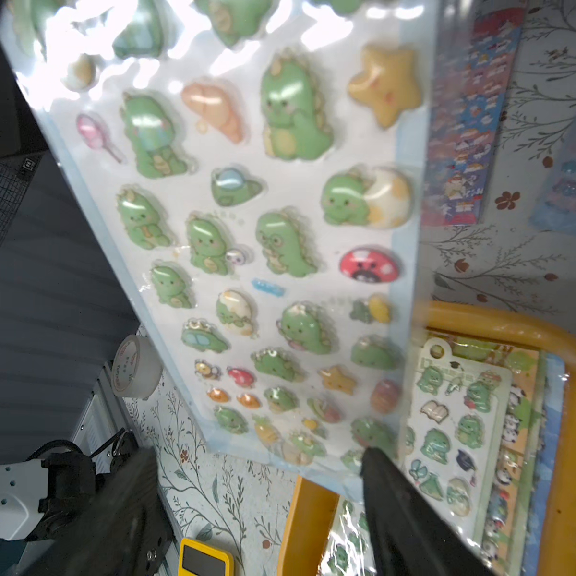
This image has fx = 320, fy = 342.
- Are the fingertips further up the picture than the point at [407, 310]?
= no
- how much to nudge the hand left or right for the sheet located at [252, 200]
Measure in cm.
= 0.3 to the left
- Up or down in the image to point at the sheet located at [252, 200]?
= up
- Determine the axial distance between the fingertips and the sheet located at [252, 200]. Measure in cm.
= 1.5
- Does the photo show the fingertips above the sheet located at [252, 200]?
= no
